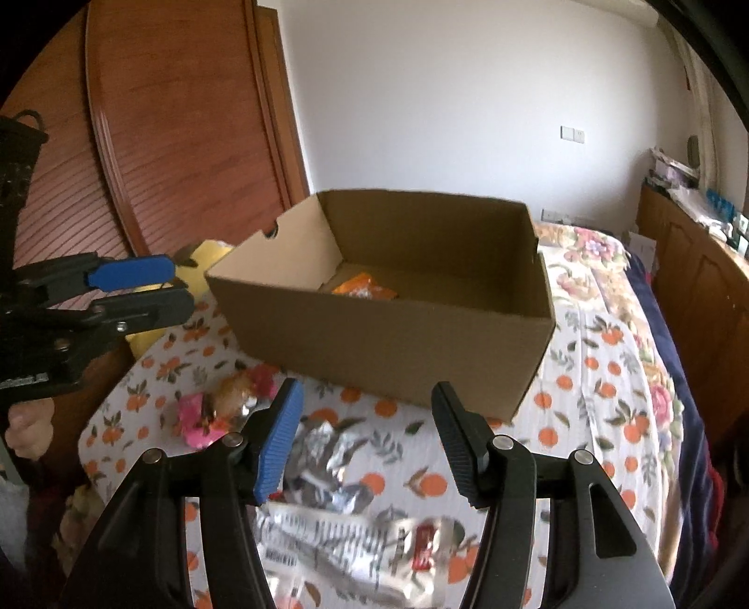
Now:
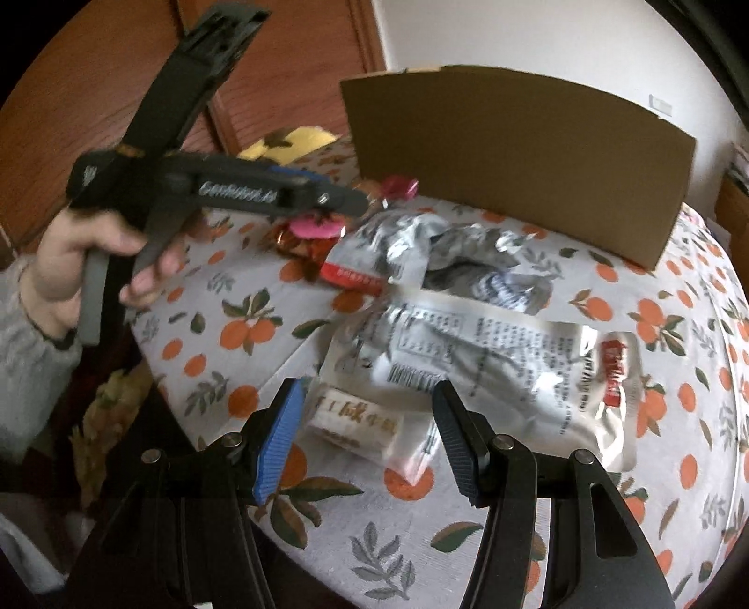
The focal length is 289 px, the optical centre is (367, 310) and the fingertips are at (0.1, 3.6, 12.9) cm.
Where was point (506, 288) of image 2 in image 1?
[339, 494]
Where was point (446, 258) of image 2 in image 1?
[296, 470]
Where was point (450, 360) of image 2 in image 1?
[298, 548]
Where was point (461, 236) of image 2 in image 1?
[305, 451]
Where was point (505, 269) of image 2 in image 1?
[333, 485]
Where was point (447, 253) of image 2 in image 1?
[296, 466]
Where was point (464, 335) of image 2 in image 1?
[307, 532]
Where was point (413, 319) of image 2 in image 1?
[272, 525]
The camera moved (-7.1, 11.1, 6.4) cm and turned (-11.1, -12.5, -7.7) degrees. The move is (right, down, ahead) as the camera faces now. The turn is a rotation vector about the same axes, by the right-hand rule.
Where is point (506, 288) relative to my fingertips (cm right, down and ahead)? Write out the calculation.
In image 1: (339, 494)
Lens distortion: too large to triangulate
Depth by eye ≈ 14.6 cm
Right of the camera ≈ 7.7 cm
Down from the camera ≈ -1.2 cm
Offset = (right, down, depth) - fingertips = (7.7, -1.2, 14.6) - (0.1, 3.6, 12.9) = (7.6, -4.8, 1.7) cm
Between the fingers? no
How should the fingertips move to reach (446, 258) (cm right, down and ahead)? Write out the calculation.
In image 1: (296, 470)
Lens distortion: too large to triangulate
Depth by eye ≈ 16.5 cm
Right of the camera ≈ 4.7 cm
Down from the camera ≈ -3.1 cm
Offset = (right, down, depth) - fingertips = (4.7, -3.1, 16.5) - (0.1, 3.6, 12.9) = (4.6, -6.7, 3.6) cm
Between the fingers? no
